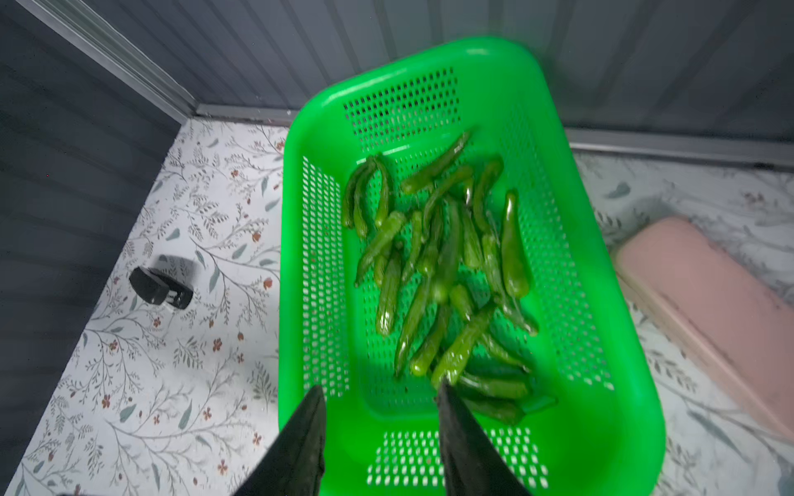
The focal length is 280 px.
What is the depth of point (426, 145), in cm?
36.7
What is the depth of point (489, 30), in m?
0.28
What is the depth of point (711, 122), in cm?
29.6
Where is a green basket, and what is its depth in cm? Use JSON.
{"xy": [588, 447], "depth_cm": 18.9}
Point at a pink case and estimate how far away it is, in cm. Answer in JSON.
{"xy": [712, 307], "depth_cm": 22.0}
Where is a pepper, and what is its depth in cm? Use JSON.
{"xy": [423, 178], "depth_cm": 33.5}
